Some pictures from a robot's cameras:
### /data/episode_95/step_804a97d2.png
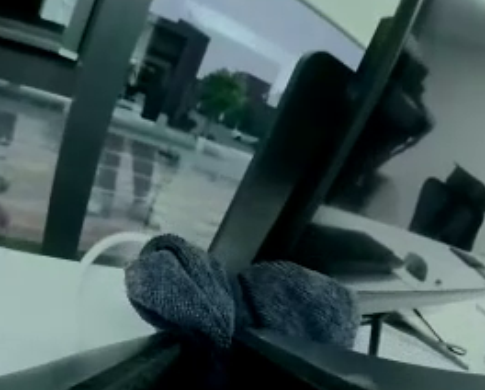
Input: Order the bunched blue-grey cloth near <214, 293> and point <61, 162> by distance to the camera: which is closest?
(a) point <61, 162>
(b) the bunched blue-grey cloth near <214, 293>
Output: (b)
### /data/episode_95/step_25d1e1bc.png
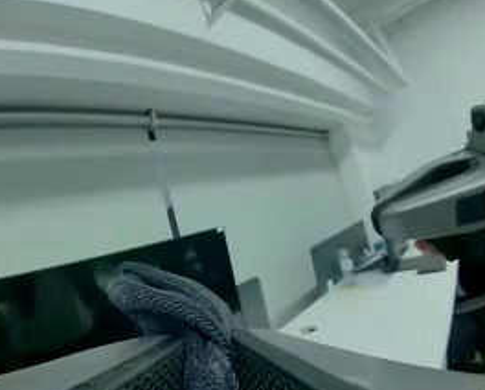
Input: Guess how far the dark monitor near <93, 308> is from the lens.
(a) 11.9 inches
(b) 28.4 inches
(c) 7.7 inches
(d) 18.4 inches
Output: (d)
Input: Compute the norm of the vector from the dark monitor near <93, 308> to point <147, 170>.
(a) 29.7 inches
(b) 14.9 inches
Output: (a)
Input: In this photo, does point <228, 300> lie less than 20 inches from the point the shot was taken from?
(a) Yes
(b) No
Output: (b)
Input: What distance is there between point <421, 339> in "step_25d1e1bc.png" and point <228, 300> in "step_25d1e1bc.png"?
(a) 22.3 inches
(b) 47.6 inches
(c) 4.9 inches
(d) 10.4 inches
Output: (a)
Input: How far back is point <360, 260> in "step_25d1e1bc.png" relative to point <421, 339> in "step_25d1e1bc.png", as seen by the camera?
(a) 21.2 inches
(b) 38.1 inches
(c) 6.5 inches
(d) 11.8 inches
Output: (b)
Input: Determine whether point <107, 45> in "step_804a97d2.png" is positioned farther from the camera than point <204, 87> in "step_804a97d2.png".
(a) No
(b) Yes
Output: (a)
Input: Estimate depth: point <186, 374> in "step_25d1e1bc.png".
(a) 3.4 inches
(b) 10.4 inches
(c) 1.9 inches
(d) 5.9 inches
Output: (a)
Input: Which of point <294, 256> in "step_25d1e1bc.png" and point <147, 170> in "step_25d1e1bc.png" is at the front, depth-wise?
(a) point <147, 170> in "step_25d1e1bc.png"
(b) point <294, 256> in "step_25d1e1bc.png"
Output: (a)
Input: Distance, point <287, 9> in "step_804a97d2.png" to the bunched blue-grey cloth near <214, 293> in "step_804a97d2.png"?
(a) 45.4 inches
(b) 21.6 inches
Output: (b)
